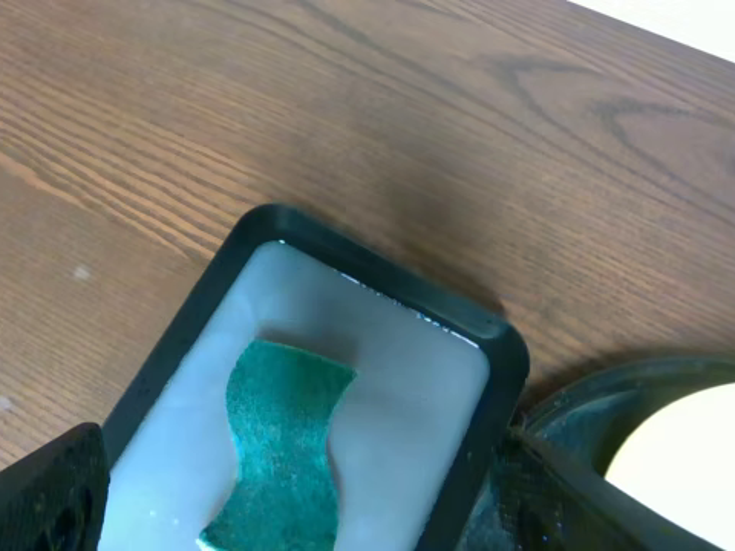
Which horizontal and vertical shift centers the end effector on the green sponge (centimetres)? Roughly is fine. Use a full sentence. In the plane perpendicular to the gripper's axis, the tool must move to align with the green sponge by 1 cm left and 15 cm down.
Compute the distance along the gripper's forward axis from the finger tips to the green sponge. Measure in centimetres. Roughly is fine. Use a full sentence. Projected onto the approach axis, the distance from the fingertips to the green sponge comes to 10 cm.
